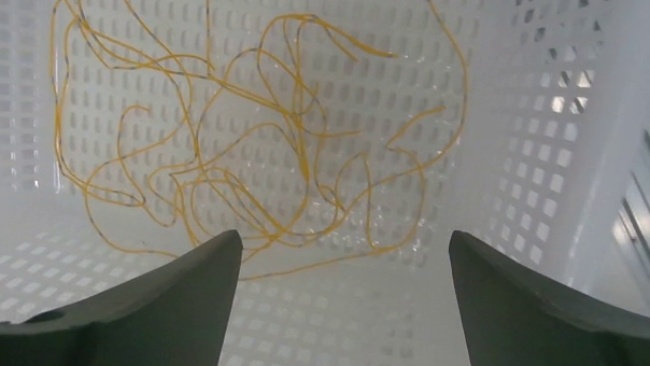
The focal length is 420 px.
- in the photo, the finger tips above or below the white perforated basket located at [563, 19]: below
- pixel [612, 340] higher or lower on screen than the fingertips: lower
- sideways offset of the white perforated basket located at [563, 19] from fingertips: 9.6 cm right
